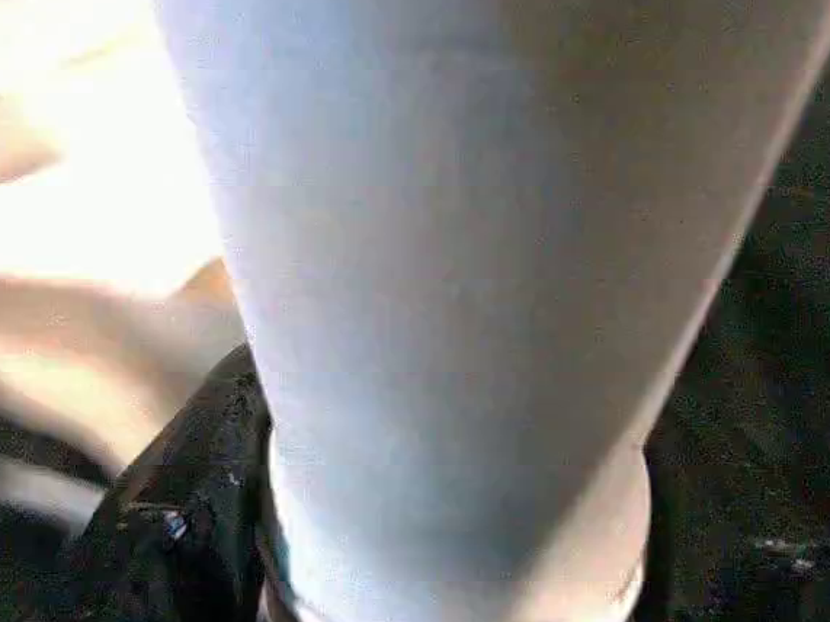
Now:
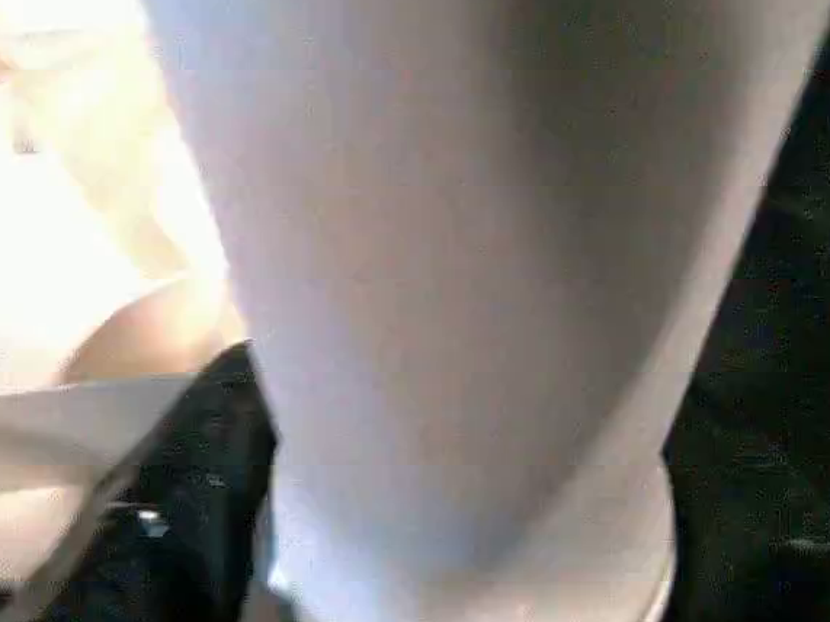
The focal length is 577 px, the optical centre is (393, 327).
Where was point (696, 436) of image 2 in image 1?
on the gripper
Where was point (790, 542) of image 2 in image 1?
on the gripper
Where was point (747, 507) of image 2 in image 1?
on the gripper
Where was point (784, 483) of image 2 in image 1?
on the gripper
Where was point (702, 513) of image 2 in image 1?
on the gripper
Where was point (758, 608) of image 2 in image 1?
on the gripper
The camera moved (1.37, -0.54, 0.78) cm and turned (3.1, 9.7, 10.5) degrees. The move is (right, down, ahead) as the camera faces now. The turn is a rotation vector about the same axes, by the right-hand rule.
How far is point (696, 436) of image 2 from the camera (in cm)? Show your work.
In image 1: it moves with the camera, so can't triangulate
Estimated depth ≈ 7.1 cm
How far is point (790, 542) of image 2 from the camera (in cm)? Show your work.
In image 1: it moves with the camera, so can't triangulate
Estimated depth ≈ 5.9 cm
